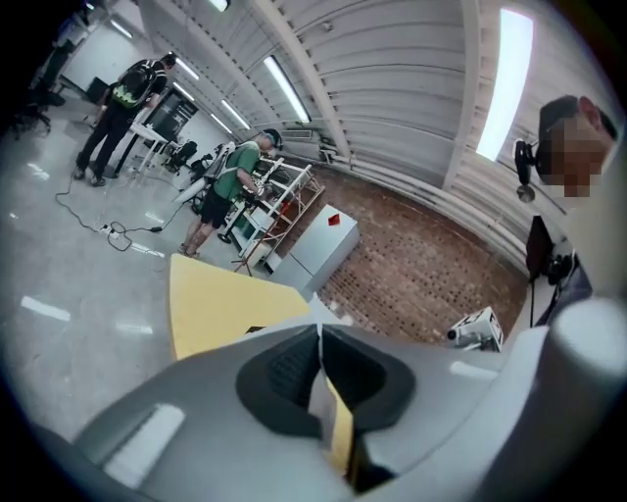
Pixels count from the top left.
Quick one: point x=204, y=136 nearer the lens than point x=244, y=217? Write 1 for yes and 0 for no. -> 0
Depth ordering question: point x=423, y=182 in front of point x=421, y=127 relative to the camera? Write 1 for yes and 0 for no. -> 0
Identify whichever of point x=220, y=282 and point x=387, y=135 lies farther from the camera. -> point x=387, y=135
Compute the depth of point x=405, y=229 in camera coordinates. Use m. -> 2.01 metres
